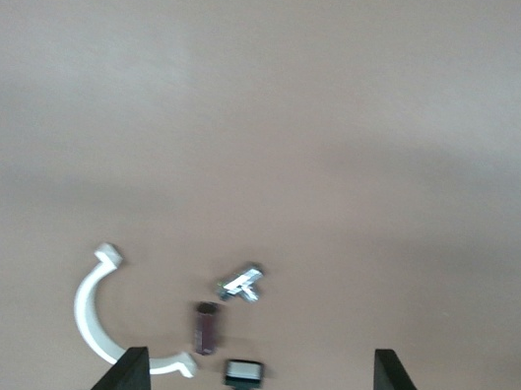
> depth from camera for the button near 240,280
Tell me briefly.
Roughly 46.0 centimetres.
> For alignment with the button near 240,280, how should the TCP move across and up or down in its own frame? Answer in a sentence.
The gripper should go 4.4 centimetres left and 2.9 centimetres down.
